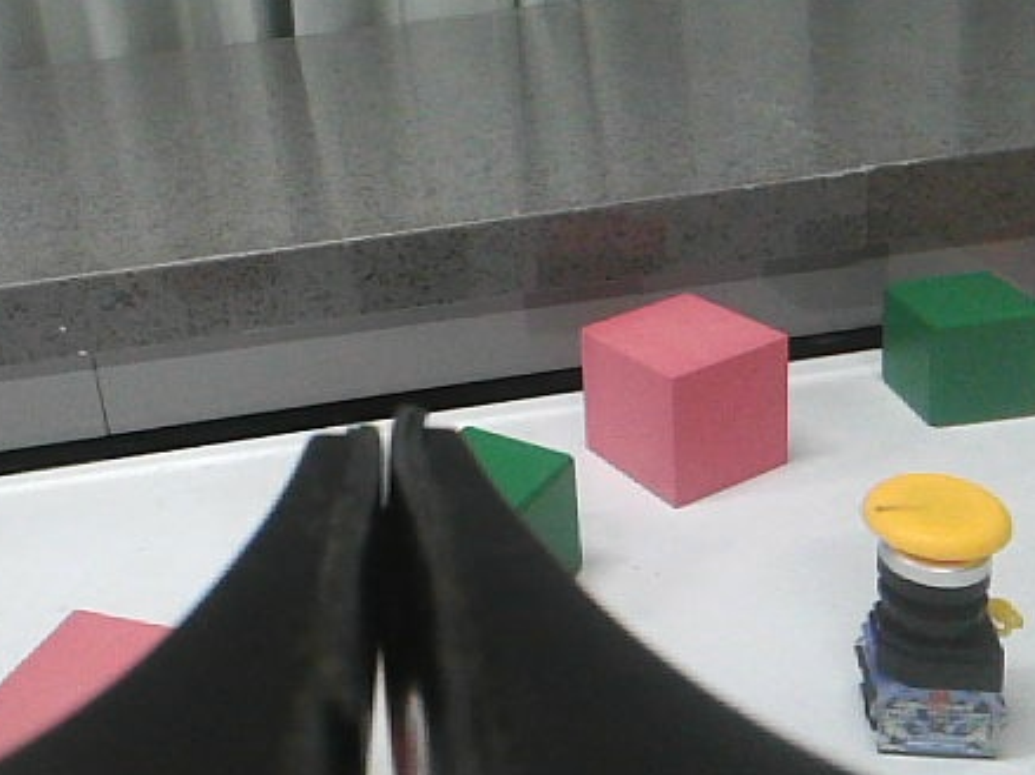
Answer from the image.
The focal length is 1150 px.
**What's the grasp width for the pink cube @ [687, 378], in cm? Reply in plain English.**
In reality, the pink cube @ [687, 378] is 8.2 centimetres wide.

